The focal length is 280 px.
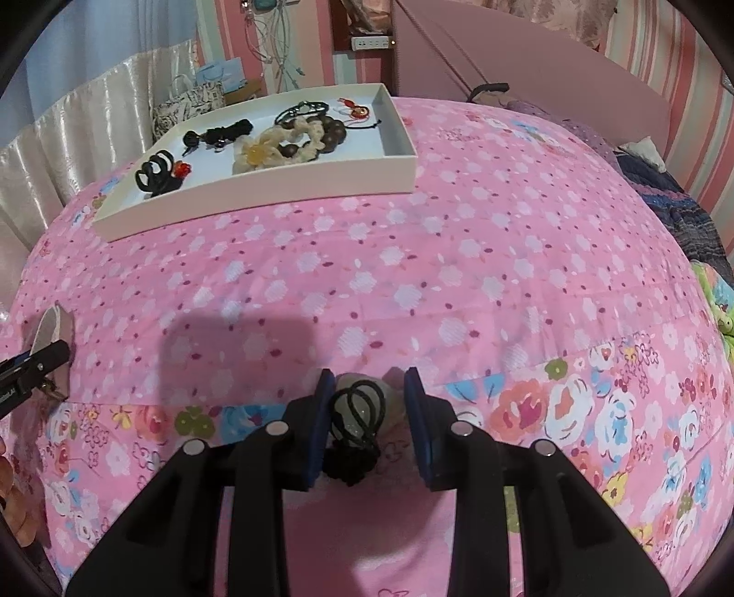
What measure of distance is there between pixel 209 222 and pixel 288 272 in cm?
10.3

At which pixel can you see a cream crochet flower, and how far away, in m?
(256, 154), 0.213 m

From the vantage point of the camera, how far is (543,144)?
0.878ft

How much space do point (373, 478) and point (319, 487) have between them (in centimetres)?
2.4

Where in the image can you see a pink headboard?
[527,68]

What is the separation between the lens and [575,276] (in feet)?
0.521

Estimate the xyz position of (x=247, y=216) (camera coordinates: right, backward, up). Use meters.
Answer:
(-0.096, -0.205, 0.068)

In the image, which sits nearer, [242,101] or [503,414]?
[503,414]

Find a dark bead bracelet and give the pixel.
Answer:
(334, 136)

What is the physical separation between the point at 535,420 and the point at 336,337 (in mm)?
112

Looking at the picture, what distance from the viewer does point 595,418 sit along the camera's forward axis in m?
0.108

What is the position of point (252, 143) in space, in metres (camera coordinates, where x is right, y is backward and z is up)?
(-0.105, -0.214, 0.144)

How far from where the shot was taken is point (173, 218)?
0.204 m

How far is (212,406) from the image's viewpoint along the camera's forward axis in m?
0.124

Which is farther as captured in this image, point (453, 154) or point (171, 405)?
point (453, 154)

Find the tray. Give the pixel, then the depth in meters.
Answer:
(275, 192), 0.200 meters

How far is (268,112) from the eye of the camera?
1.070 ft

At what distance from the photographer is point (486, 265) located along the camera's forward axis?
0.167 metres

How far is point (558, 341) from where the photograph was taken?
13.6 cm

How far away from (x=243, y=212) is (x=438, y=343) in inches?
7.12

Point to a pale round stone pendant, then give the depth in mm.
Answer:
(358, 409), 107 mm

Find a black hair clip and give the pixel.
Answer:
(156,173)

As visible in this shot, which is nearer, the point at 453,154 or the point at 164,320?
the point at 164,320
